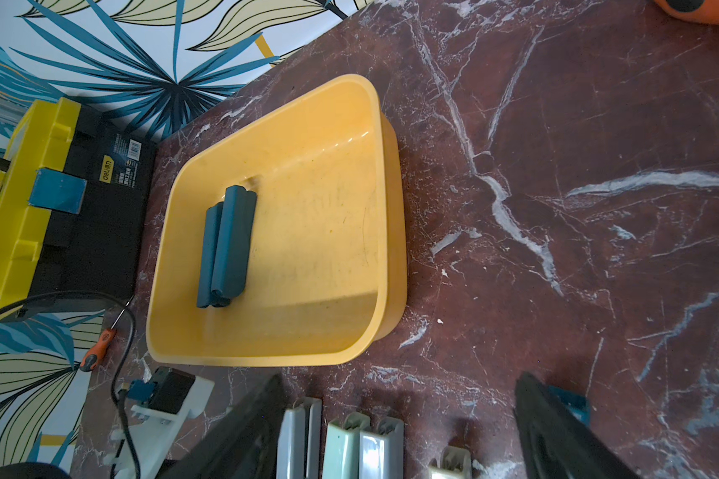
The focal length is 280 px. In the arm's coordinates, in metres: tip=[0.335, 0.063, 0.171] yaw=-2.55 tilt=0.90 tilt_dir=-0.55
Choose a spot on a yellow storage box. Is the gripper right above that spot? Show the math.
Yellow storage box: pixel (320, 301)
Spot straight below the gripper: (489, 354)
Offset right in the image: about -0.180 m
Offset up in the image: about 0.045 m
Image right, in the arm's axes = (cos(yaw), sin(yaw)) = (cos(-2.55), sin(-2.55)) = (-0.830, -0.558)
Image up, in the arm's axes = (-sin(yaw), cos(yaw)) = (0.558, -0.830)
Move = offset right * image right + offset up * image up = -0.180 * (-0.830, -0.558) + 0.045 * (0.558, -0.830) = (0.175, 0.063) m
Target = tip + move = (0.335, 0.063) + (0.175, 0.063) = (0.510, 0.126) m
Length of the move = sqrt(0.175^2 + 0.063^2) = 0.186 m
Lined up (within 0.02 m)? 0.186 >= 0.02, so no
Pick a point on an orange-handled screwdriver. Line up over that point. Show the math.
Orange-handled screwdriver: pixel (707, 7)
Spot straight below the gripper: (489, 354)
Offset right in the image: about 0.172 m
Offset up in the image: about 0.215 m
Image right, in the arm's axes = (cos(yaw), sin(yaw)) = (cos(-2.55), sin(-2.55)) = (-0.830, -0.558)
Image up, in the arm's axes = (-sin(yaw), cos(yaw)) = (0.558, -0.830)
Move = offset right * image right + offset up * image up = 0.172 * (-0.830, -0.558) + 0.215 * (0.558, -0.830) = (-0.023, -0.274) m
Target = tip + move = (0.335, 0.063) + (-0.023, -0.274) = (0.312, -0.211) m
Length of the move = sqrt((-0.023)^2 + (-0.274)^2) = 0.275 m
Lined up to begin with (within 0.02 m)? 0.275 >= 0.02, so no
